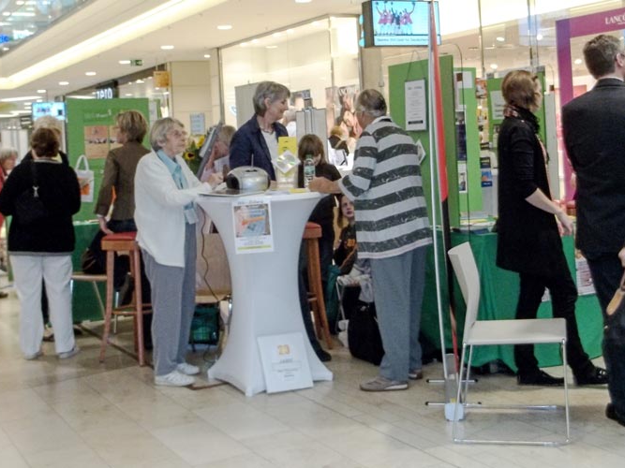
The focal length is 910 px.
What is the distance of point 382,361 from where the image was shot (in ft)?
15.5

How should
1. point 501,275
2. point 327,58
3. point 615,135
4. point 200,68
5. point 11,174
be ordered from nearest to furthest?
point 615,135 < point 501,275 < point 11,174 < point 327,58 < point 200,68

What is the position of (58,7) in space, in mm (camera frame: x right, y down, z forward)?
(-4035, -3596, 14521)

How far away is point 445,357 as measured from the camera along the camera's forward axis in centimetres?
416

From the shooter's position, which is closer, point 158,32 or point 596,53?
point 596,53

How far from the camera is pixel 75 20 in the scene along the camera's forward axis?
14.4m

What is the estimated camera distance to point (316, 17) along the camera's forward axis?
11633 mm

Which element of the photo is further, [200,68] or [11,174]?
[200,68]

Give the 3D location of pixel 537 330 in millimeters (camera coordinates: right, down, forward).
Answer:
(934, 403, 3803)

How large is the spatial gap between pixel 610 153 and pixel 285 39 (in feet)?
30.1

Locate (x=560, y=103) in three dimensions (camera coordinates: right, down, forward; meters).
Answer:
(1.63, -0.86, 6.01)

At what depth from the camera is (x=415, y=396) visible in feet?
14.8

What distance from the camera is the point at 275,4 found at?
34.1 ft

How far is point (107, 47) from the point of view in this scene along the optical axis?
14313mm

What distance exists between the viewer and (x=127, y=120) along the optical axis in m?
6.15

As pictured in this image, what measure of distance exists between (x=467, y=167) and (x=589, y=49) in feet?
3.61

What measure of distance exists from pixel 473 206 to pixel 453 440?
63.8 inches

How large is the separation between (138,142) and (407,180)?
7.90 feet

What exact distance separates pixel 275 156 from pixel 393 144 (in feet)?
3.24

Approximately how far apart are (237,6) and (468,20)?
2.60m

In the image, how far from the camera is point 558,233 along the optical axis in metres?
4.39

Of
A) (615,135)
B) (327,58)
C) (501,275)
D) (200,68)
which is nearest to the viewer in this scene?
(615,135)

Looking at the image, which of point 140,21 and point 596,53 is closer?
point 596,53
